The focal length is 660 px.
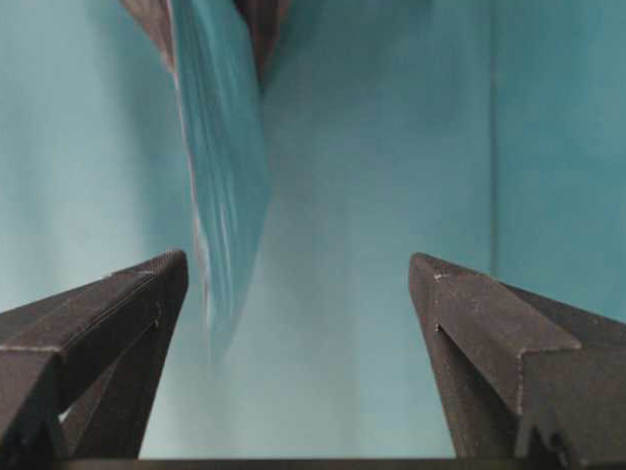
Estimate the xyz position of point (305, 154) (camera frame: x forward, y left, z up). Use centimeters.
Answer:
(32.8, 0.4, 4.0)

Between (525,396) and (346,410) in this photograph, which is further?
(346,410)

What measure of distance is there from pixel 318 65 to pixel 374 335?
0.488ft

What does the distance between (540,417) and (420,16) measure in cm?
26.5

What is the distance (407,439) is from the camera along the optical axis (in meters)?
0.389

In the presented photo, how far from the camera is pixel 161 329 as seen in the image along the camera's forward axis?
136mm

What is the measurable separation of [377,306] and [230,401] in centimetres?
9.8

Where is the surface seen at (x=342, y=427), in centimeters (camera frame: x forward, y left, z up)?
(38.1, -1.7, -11.2)

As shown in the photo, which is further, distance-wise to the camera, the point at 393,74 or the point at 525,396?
the point at 393,74

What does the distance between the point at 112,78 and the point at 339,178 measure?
0.119 meters

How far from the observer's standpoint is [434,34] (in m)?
0.318

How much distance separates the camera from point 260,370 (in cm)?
36.3

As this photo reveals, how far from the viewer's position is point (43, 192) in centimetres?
31.8

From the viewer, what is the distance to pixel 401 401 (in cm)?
38.0

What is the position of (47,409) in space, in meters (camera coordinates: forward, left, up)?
(0.088, 0.036, -0.024)

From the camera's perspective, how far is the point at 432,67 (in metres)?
0.323

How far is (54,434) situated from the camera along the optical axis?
0.299 ft

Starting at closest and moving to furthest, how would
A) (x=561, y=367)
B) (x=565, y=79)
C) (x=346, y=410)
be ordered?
(x=561, y=367), (x=565, y=79), (x=346, y=410)

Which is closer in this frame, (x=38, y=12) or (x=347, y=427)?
(x=38, y=12)

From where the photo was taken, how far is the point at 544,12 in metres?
0.322

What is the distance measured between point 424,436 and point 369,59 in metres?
0.220

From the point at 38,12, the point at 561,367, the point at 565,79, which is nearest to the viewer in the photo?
the point at 561,367

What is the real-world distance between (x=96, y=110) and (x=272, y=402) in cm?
18.2
